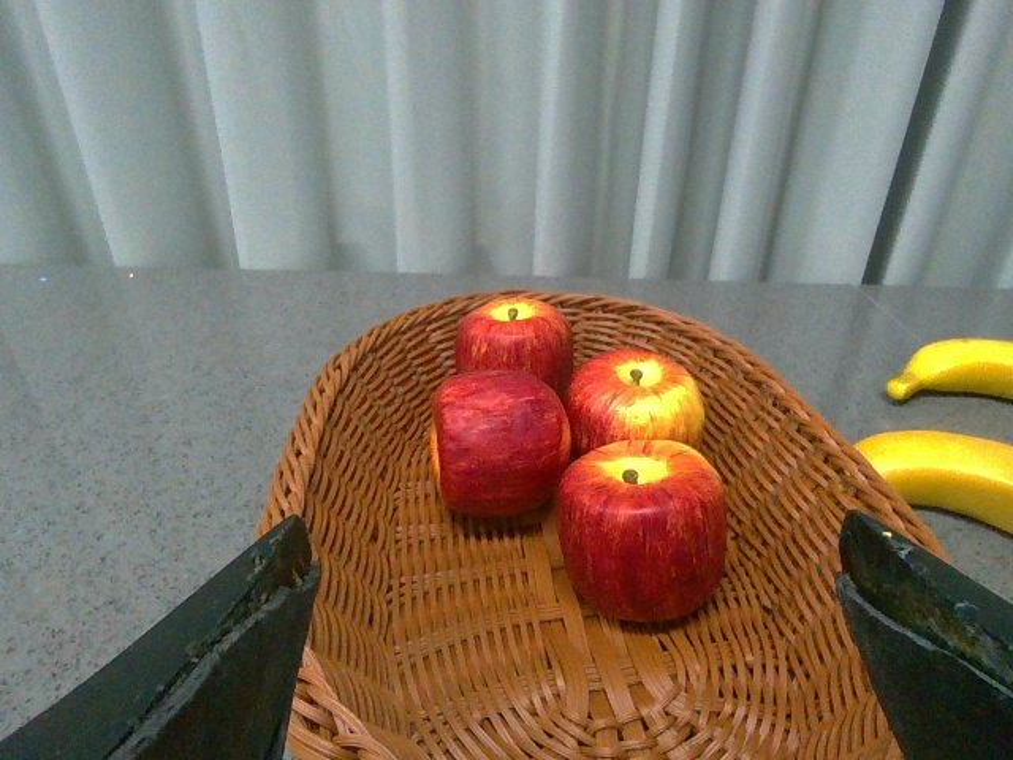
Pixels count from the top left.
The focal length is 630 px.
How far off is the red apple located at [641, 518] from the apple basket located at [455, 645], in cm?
It comes to 9 centimeters.

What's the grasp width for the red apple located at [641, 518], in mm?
63 millimeters wide.

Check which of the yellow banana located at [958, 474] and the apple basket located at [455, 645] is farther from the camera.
The farther one is the yellow banana.

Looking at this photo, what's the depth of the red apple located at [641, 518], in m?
The camera is 0.23 meters from the red apple located at [641, 518].

